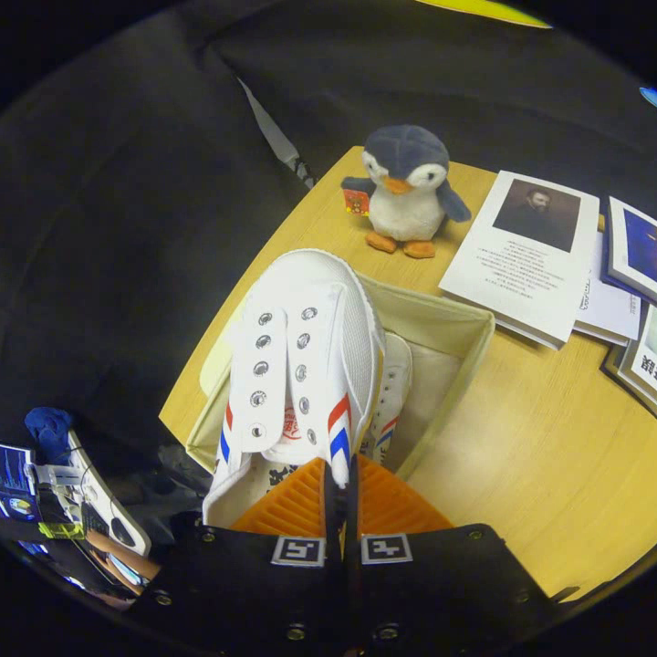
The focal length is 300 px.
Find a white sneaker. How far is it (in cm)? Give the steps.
Position in the image: (310, 348)
Opposite edges: (230, 381), (373, 406)
Size in pixels = √((373 − 230)² + (406 − 381)²) = 145 px
Actual size ≈ 7.2 cm
Depth = focal length × actual size ÷ size in pixels = 300 × 7.2 ÷ 145 = 14.9 cm
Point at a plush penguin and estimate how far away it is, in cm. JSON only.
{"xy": [416, 199], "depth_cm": 33.4}
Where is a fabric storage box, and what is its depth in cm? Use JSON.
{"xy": [444, 327], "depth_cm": 28.1}
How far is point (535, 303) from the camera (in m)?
0.290
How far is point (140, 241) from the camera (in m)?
0.633
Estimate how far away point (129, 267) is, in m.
0.645
